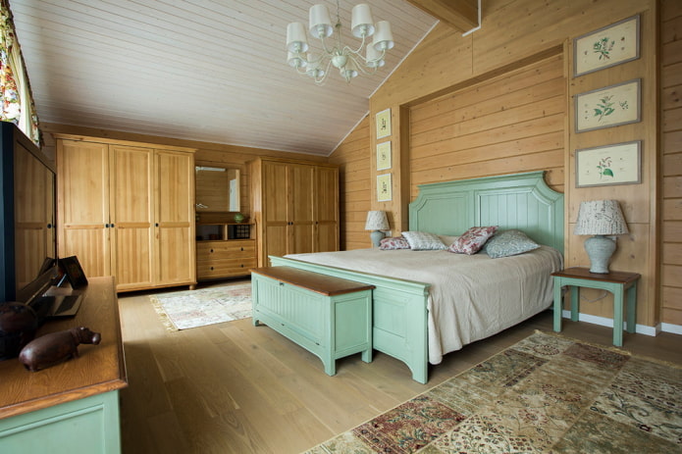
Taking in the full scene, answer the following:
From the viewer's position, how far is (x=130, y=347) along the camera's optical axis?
8.26 ft

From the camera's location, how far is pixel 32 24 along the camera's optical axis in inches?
117

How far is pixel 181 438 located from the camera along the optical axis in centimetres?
147

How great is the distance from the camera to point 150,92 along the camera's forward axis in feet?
13.3

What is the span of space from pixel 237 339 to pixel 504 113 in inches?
138

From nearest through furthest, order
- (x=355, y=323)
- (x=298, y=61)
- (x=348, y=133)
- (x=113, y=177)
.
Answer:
(x=355, y=323) → (x=298, y=61) → (x=113, y=177) → (x=348, y=133)

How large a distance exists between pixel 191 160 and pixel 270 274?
8.88 feet

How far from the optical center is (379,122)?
4840 millimetres

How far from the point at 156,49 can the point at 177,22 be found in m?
0.42

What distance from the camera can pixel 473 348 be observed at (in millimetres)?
2391

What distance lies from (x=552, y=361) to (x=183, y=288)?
4363mm

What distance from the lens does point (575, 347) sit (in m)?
2.35

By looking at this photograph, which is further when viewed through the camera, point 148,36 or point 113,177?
point 113,177

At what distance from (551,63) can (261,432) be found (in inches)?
154

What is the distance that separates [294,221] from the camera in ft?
18.2

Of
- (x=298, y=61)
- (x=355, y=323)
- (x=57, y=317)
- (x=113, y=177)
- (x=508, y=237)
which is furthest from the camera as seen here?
(x=113, y=177)

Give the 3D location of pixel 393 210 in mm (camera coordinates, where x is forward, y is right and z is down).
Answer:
(4652, 726, -233)

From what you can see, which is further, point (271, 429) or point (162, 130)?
point (162, 130)

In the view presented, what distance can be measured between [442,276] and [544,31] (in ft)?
8.78

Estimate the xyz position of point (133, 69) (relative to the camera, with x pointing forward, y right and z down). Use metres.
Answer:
(3.66, -2.27, -1.73)

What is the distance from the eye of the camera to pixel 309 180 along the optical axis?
224 inches

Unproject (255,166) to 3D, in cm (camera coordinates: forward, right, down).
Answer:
(534, -137, -97)

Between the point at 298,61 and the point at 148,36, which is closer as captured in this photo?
the point at 298,61
